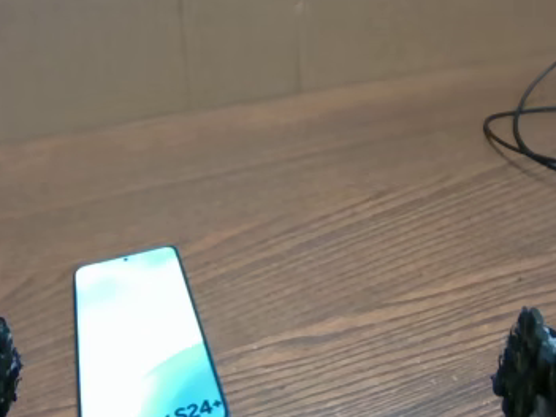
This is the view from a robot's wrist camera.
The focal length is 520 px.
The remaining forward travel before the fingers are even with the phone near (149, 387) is 125 mm.
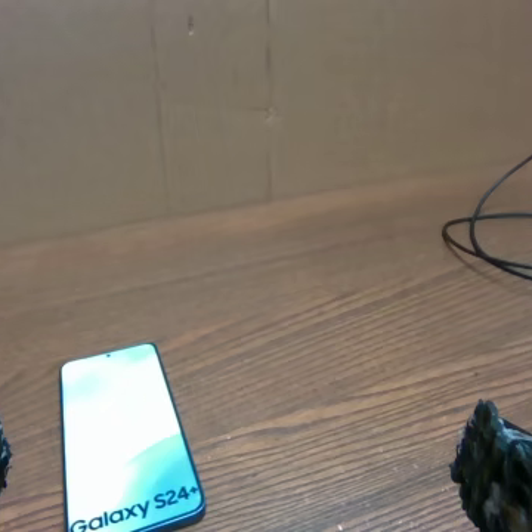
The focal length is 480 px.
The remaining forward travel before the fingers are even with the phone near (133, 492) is 113 mm.
